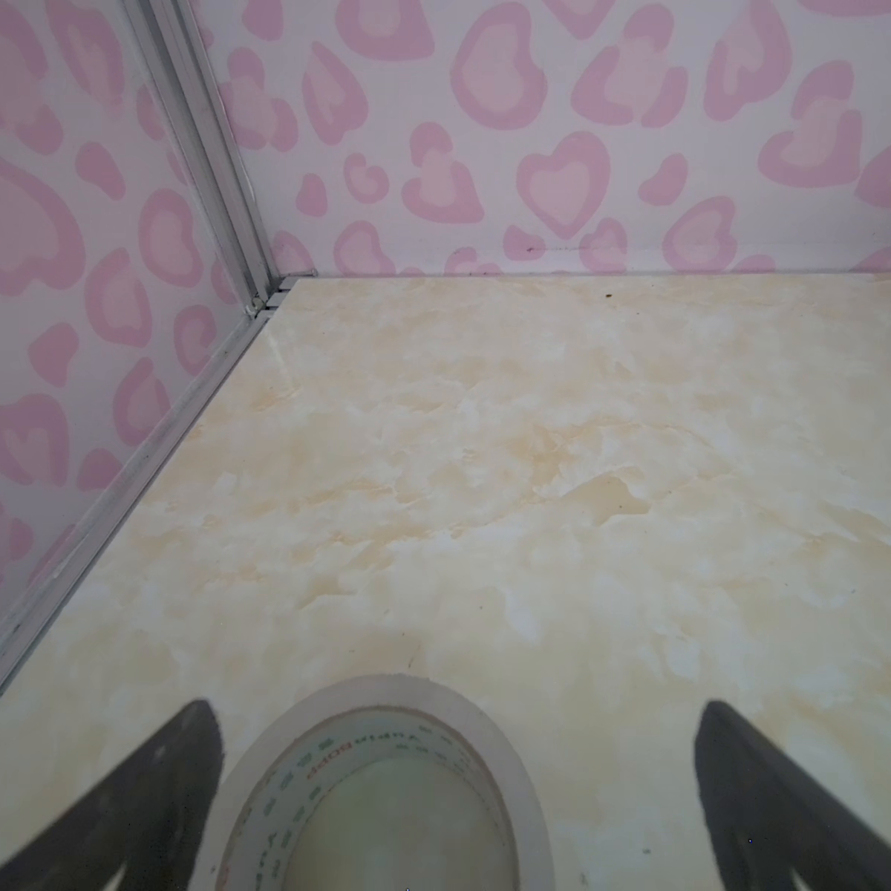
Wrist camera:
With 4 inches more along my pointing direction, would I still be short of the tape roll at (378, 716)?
nope

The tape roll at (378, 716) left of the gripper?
yep

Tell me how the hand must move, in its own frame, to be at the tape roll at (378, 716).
0.9 inches left; 2.2 inches down; 1.8 inches forward

